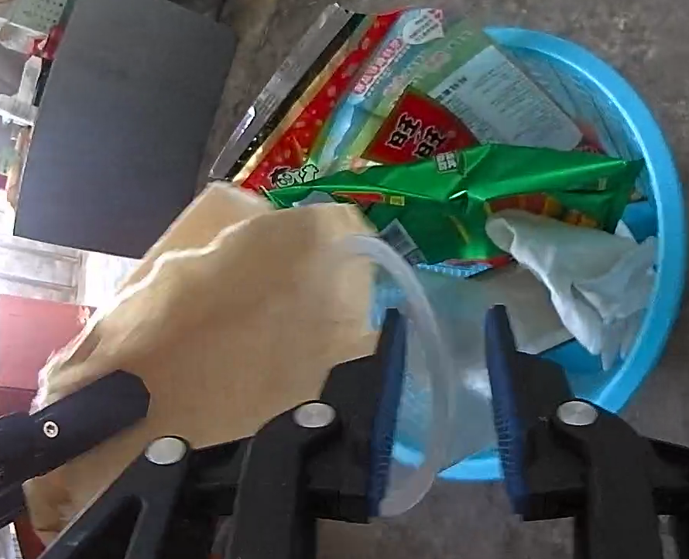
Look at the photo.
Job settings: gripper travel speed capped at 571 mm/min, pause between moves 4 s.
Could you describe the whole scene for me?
A blue plastic basket sits on a grey floor, holding shiny food packets, a crumpled white tissue-like item and a large piece of brown paper or bag. The black jaws of a gripper reach in from the bottom, with a curved, translucent strip or rim close by. A dark flat panel and some clutter are visible at the upper left.

Distance from pixel (x=97, y=4) to the basket @ (x=668, y=195)? (in inches)
It's about 39.7in.

Between pixel (x=481, y=527) and the point @ (x=122, y=118), what's the distance? (in inches)
It's about 36.8in.

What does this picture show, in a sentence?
A black two-fingered gripper is held over a blue plastic basket filled with crumpled wrappers, tissue and brown paper.

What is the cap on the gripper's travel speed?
571 mm/min

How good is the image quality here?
It is a bit soft and grainy, but the main things are easy to make out.

What depth does the camera see pixel (x=481, y=527) at? (in inches)
Around 17.3in.

